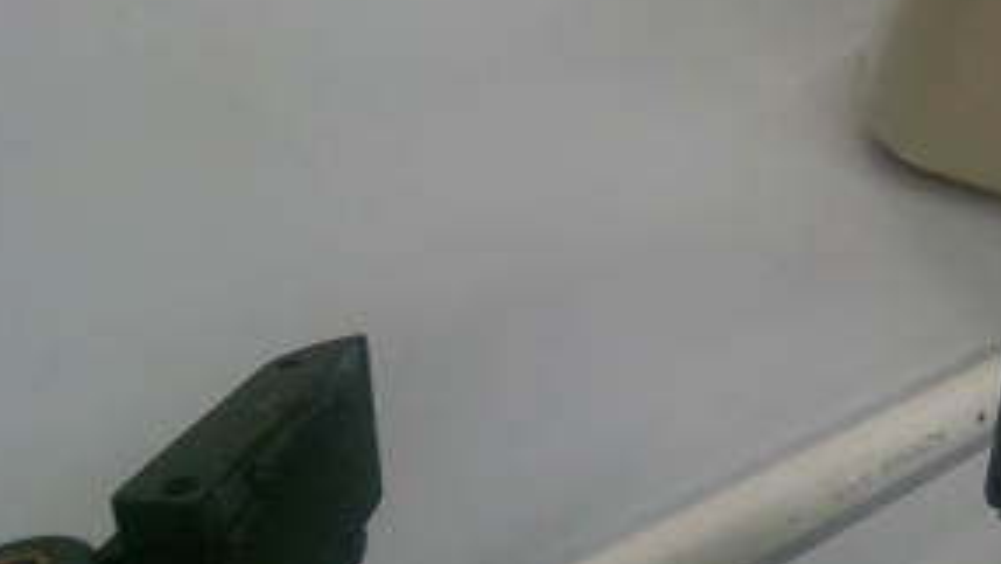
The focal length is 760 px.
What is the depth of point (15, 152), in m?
0.18
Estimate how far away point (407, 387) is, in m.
0.15
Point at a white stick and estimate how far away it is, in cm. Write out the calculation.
Pixel: (684, 555)
Endpoints: (746, 481), (780, 546)
Size in the image = √((780 − 746)² + (546 − 481)²) = 73 px
Real size ≈ 1.2 cm
Distance from the camera = focal length × real size ÷ size in the image = 760 × 1.2 ÷ 73 = 12.5 cm
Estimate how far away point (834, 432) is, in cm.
15.5
